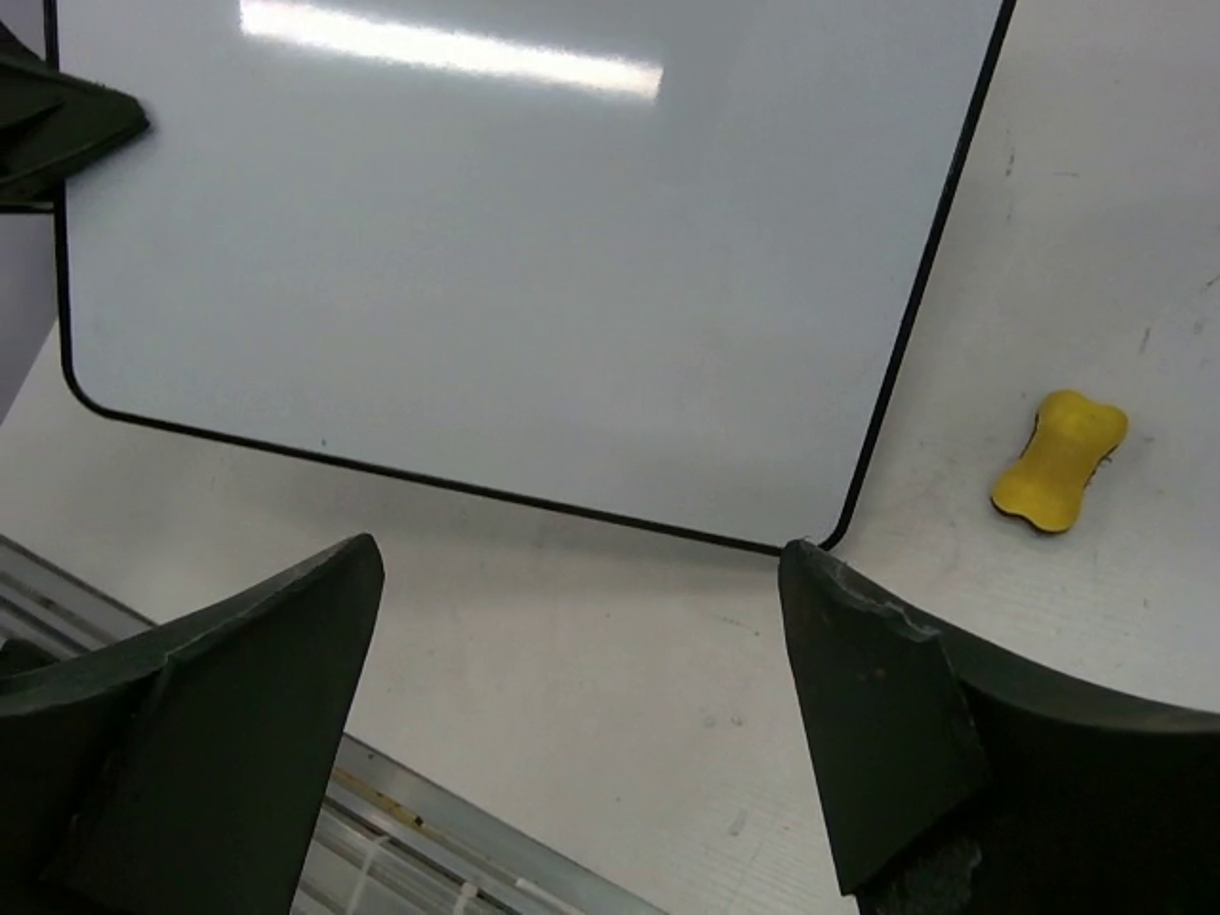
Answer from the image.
<question>The whiteboard seen at column 515, row 248 won't move. To reach it, does the yellow eraser go up or down in the image?</question>
<answer>up</answer>
<question>Pretend the robot grabs the whiteboard seen at column 515, row 248 and brings it to the yellow eraser. Does the gripper carry it left or right in the frame?</question>
<answer>right</answer>
